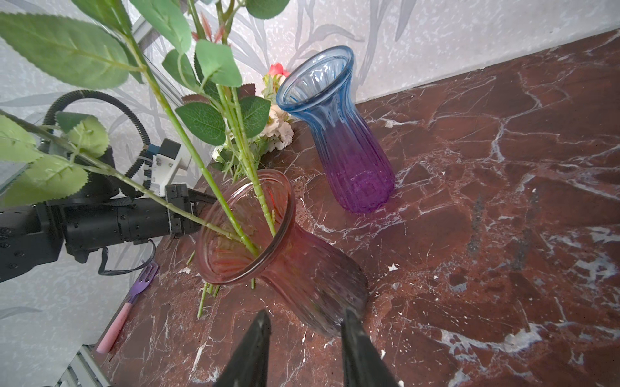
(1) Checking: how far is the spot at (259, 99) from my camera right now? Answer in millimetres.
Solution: Approximately 191 millimetres.
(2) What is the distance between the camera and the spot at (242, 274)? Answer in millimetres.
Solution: The spot at (242, 274) sits about 143 millimetres away.
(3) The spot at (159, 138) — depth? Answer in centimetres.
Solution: The depth is 76.9 centimetres.
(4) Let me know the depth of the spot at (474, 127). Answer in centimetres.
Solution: Roughly 36.5 centimetres.
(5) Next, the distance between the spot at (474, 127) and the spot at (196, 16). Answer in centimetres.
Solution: I get 42.4 centimetres.
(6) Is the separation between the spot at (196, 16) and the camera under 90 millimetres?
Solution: no
